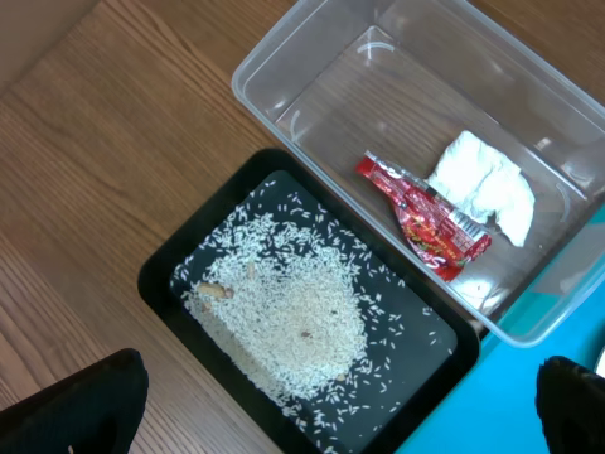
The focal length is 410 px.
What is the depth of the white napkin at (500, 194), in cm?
37.6
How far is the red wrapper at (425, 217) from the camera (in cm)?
36.8
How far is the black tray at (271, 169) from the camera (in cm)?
38.2
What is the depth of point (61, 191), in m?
0.437
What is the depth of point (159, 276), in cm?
40.3
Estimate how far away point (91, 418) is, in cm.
7.5
